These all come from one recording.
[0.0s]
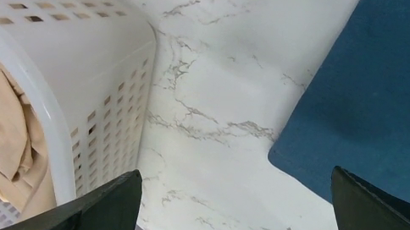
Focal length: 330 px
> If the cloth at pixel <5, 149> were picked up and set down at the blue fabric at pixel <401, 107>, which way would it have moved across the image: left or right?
right
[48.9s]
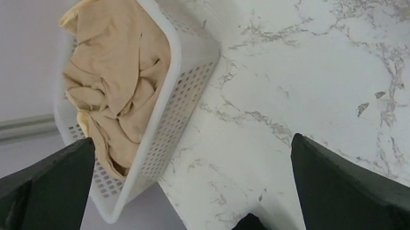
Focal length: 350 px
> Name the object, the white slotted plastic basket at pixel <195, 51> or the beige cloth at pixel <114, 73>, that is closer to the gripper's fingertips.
the white slotted plastic basket
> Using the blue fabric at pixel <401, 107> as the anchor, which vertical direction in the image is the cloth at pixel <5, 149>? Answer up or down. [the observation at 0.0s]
down
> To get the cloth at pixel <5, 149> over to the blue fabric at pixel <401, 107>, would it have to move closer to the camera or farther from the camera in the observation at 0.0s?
closer
